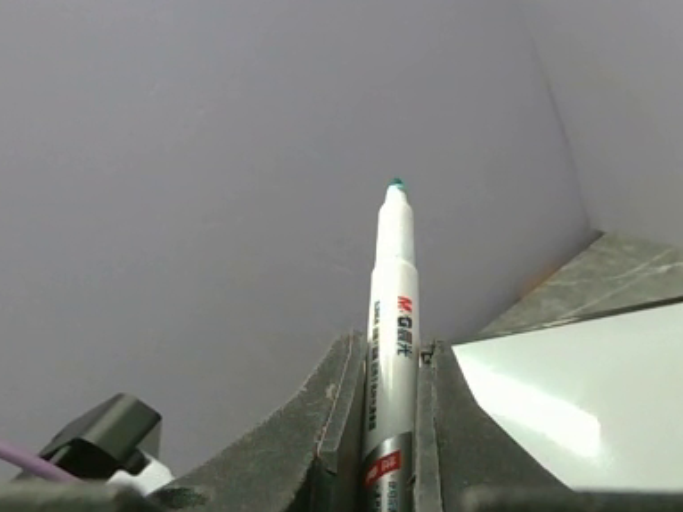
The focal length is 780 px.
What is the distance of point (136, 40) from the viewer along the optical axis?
2.560 ft

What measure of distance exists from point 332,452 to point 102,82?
29.27 inches

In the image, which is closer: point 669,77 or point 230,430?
point 669,77

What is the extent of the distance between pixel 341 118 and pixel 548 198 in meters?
0.340

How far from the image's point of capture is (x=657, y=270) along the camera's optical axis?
37.17 inches

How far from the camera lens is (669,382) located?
56.1 cm

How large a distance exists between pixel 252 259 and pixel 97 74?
0.250m

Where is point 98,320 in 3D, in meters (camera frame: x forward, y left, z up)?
(0.823, 0.245, -0.066)

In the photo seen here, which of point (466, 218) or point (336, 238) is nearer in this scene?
point (336, 238)

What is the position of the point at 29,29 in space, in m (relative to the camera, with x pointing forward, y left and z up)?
(0.739, 0.282, 0.207)

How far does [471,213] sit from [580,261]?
0.566 ft

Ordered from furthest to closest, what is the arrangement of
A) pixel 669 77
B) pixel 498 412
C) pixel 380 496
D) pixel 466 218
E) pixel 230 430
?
pixel 466 218 > pixel 230 430 > pixel 669 77 > pixel 498 412 > pixel 380 496

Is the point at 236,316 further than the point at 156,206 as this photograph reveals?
Yes

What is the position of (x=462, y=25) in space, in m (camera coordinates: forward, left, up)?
(0.937, -0.150, 0.282)

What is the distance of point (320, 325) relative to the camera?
93.9 centimetres

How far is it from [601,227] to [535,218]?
109 mm

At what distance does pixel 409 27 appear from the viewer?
0.905 m

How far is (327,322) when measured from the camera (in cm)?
94.3

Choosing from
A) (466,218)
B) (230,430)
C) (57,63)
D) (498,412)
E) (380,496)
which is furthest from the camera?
(466,218)

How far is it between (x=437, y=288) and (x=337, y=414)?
910 mm

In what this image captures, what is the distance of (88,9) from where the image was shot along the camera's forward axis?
2.479 feet

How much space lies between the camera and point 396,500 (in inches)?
4.40

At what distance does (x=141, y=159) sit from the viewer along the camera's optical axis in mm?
807
